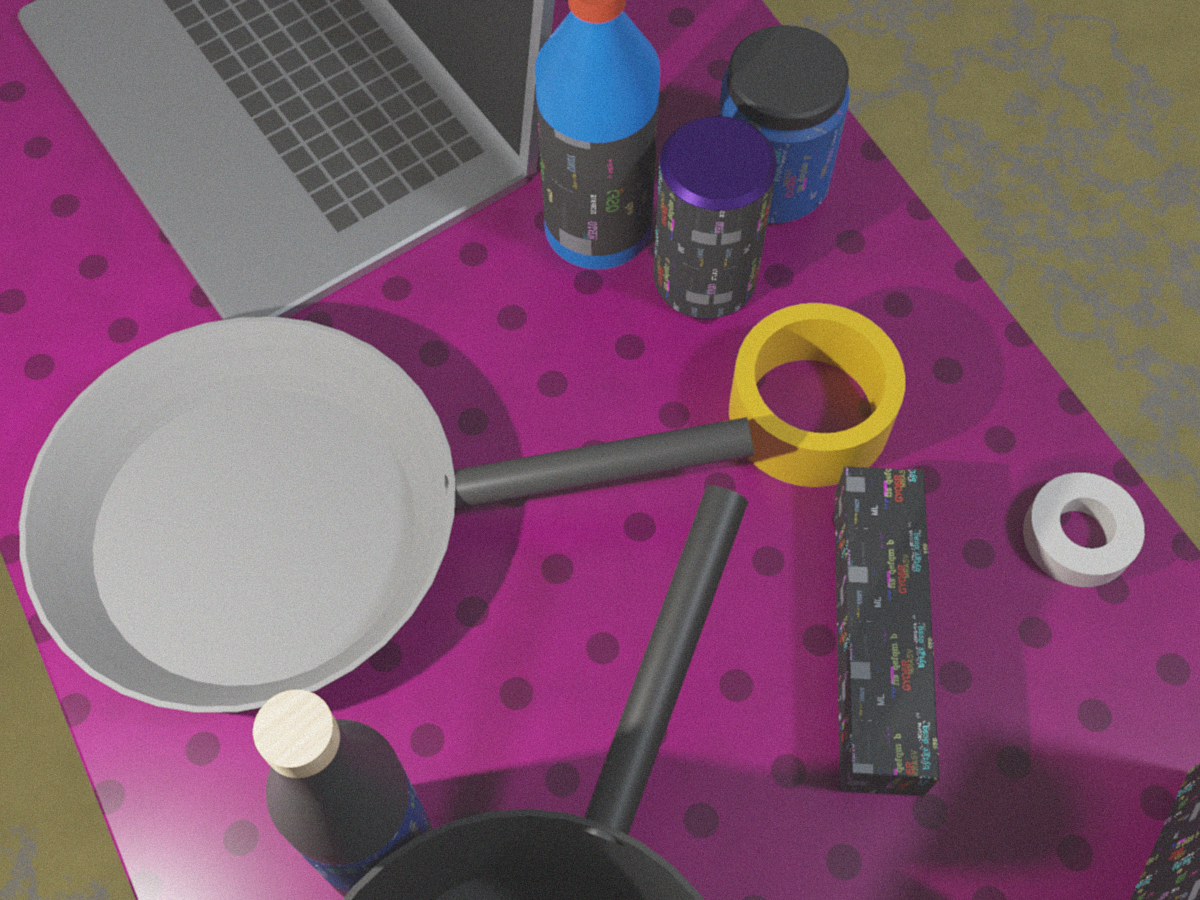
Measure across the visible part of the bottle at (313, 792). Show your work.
True size ≈ 5.8 cm
Opposite edges: (274, 823), (385, 738)
Apparent size = √((385 - 274)² + (823 - 738)²) = 140 px
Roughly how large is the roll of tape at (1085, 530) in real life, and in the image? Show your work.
True size ≈ 6.2 cm
Opposite edges: (1035, 498), (1131, 561)
Apparent size = √((1131 - 1035)² + (561 - 498)²) = 115 px
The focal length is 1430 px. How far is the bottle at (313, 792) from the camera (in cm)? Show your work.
Depth = focal length × true size / apparent size = 1430 × 5.8 / 140 = 59.2 cm
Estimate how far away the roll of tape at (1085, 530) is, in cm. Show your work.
Depth = focal length × true size / apparent size = 1430 × 6.2 / 115 = 77.1 cm
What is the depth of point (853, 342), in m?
0.85
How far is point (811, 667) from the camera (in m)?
0.80
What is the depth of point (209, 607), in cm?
80.8
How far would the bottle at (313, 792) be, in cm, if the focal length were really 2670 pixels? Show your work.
Depth = focal length × true size / apparent size = 2670 × 5.8 / 140 = 110.6 cm
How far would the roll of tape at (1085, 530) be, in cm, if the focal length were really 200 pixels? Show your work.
Depth = focal length × true size / apparent size = 200 × 6.2 / 115 = 10.8 cm
